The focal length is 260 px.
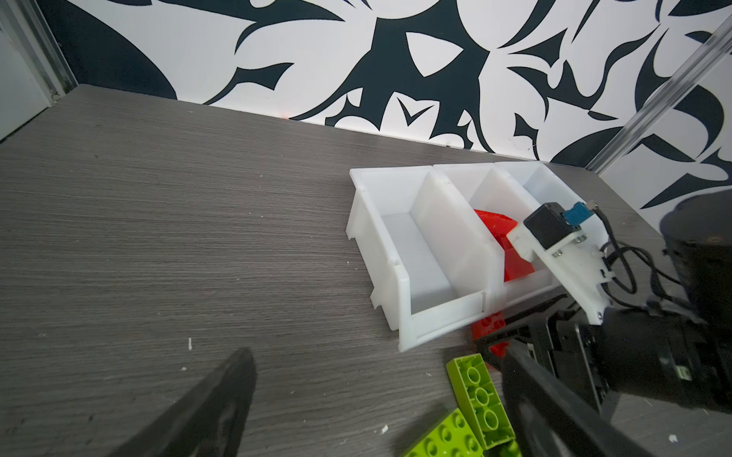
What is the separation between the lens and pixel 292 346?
235 millimetres

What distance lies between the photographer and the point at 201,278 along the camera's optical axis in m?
0.254

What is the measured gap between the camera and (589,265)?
208 millimetres

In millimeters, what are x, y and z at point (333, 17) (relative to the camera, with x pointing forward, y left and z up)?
(423, 69, 311)

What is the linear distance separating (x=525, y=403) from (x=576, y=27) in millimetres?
674

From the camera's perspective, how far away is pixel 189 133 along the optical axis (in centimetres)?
38.5

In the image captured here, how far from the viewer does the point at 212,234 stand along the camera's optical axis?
0.288 m

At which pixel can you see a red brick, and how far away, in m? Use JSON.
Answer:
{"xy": [489, 328], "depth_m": 0.273}

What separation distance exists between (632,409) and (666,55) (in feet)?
2.322

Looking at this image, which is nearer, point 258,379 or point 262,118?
point 258,379

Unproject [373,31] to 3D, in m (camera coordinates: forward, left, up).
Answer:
(0.445, 0.004, 0.304)

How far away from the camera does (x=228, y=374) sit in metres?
0.084

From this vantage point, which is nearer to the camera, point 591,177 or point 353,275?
point 353,275

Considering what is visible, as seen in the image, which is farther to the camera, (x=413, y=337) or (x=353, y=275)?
(x=353, y=275)

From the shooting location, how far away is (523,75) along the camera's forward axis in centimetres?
54.3

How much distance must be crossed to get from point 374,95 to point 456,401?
488 millimetres

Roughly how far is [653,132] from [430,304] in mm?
784

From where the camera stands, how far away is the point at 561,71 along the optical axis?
550 mm
